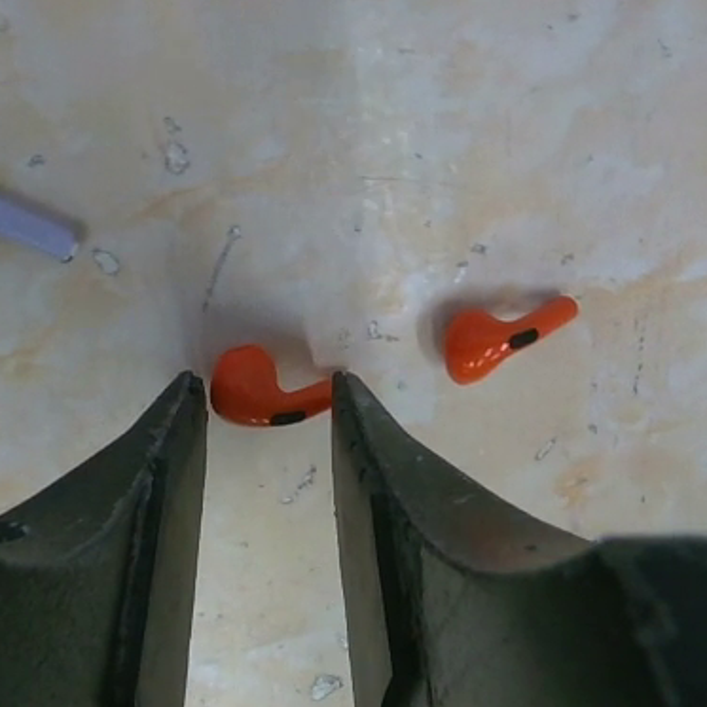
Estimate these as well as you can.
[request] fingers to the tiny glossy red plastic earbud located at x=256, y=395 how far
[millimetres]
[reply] 5
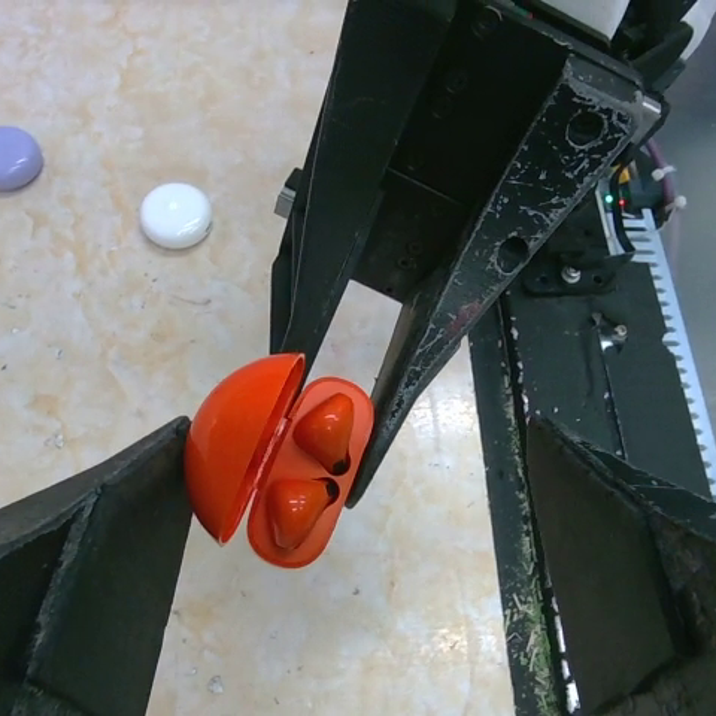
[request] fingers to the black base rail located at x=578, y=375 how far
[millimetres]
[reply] 289
